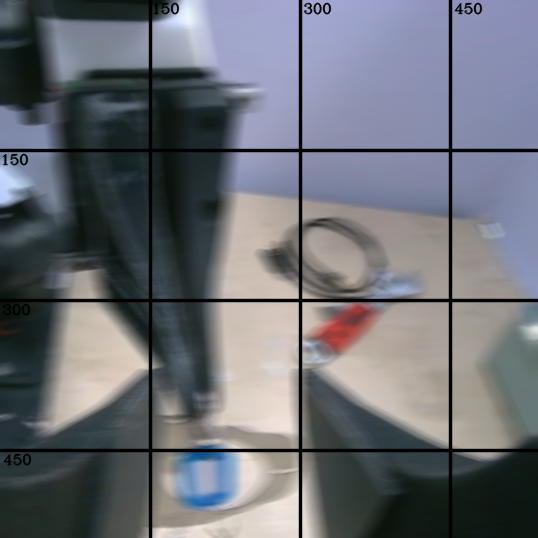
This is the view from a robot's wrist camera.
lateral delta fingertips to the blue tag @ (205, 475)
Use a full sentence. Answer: The left-right offset of the blue tag @ (205, 475) with respect to the end effector is 11 mm to the left.
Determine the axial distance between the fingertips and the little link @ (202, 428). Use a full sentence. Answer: Along the tool axis, the little link @ (202, 428) sits beyond the tool tip by 7 mm.
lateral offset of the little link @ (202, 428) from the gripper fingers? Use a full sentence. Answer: The left/right displacement of the little link @ (202, 428) relative to the tool tip is 13 mm to the left.
